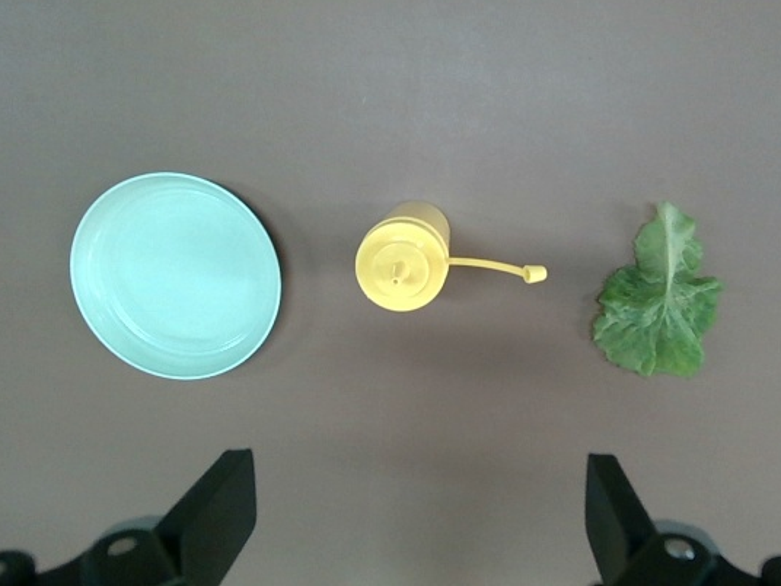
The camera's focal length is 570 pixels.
Tell me how far into the scene the mint-green plate sits, measured from the camera. (in m)
Answer: 0.544
Tell me how far into the scene the bottle sits, measured from the camera. (in m)
Answer: 0.372
Tell me how far into the scene the leaf sits, measured from the camera. (in m)
Answer: 0.529
